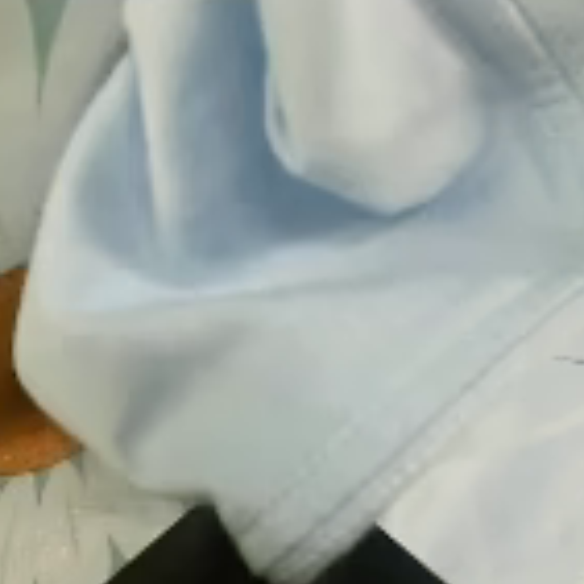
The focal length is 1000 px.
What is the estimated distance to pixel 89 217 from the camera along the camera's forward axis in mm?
134

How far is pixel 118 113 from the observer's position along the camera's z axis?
13.3 cm

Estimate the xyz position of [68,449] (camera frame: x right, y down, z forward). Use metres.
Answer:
(-0.036, 0.025, 0.159)

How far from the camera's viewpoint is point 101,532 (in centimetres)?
17.5

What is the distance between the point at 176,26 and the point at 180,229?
0.027 m

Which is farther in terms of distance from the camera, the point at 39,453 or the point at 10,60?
the point at 39,453

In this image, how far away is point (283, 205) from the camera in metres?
0.144

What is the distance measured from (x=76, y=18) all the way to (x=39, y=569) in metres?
0.093

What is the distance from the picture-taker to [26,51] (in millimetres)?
125

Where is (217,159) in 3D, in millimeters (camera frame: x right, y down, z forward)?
(-10, -18, 139)

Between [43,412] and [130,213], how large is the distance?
36 millimetres

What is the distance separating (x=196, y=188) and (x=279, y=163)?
0.044 feet

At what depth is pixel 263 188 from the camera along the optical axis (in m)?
0.143

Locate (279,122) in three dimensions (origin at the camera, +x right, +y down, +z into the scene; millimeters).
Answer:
(-2, -24, 142)

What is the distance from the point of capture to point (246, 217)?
0.464 ft

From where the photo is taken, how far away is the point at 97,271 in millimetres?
134

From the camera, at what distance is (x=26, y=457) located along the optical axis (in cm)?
15.4

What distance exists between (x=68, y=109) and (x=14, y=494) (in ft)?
0.207
